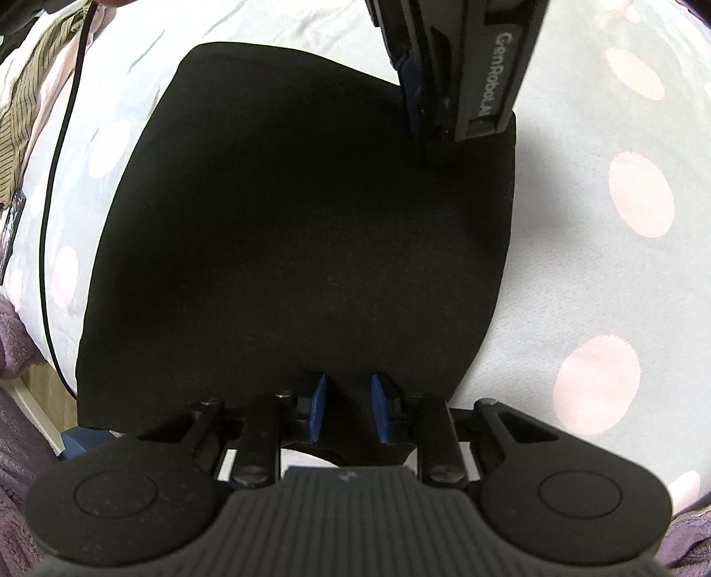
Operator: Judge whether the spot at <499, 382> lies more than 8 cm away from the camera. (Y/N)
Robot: Y
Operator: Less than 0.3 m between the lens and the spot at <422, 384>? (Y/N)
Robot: Y
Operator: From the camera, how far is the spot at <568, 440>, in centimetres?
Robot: 6.0 cm
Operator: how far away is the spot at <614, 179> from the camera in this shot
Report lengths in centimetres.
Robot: 17.9 cm
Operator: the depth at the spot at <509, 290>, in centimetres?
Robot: 19.2 cm
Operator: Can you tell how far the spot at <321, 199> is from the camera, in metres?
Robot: 0.191 m
